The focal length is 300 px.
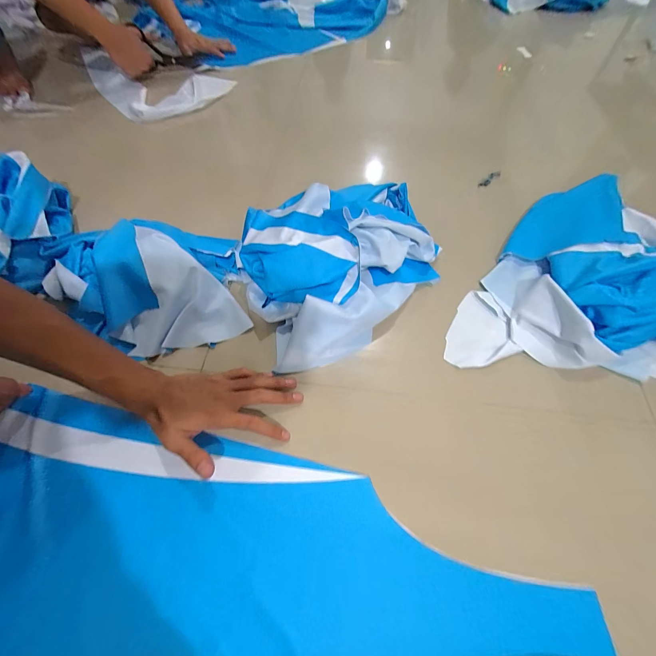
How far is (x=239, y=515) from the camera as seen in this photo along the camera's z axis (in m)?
0.34

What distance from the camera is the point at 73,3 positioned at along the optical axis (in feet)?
2.35

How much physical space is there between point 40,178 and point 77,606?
0.64 m

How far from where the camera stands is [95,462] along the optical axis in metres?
0.36

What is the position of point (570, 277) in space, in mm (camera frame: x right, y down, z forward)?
(352, -73, 433)

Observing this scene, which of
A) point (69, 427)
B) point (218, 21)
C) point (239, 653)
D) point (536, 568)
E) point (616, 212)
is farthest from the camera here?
point (218, 21)

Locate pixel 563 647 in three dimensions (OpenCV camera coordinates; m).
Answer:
(0.220, 0.299, 0.280)

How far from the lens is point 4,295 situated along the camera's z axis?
287 mm

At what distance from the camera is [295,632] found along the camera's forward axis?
292 millimetres

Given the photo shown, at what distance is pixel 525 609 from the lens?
292mm

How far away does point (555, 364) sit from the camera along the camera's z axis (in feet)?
1.34

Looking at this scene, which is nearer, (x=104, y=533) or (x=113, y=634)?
(x=113, y=634)

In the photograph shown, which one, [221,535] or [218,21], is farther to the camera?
[218,21]

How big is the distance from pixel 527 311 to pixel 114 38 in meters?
1.14

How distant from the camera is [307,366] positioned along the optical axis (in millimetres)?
411

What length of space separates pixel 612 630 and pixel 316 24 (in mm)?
1527

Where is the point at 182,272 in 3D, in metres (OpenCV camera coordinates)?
(-0.212, -0.081, 0.435)

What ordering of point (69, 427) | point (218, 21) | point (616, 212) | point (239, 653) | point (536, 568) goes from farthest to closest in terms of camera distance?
point (218, 21) → point (616, 212) → point (69, 427) → point (536, 568) → point (239, 653)

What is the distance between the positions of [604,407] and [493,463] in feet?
0.56

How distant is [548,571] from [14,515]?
596 millimetres

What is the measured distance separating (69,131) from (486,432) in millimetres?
1254

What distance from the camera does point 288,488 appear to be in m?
0.35
